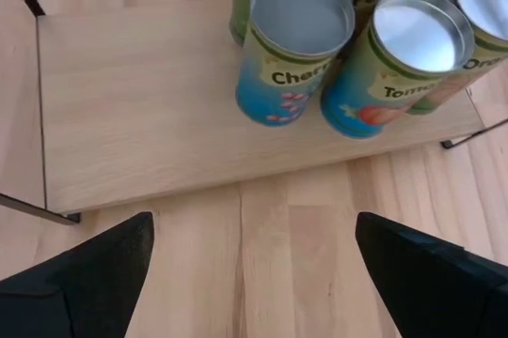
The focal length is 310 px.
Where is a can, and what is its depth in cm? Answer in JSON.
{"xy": [414, 46], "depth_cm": 19.9}
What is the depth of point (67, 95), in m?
0.274
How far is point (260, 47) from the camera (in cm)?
19.8
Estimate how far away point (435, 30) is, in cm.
20.5
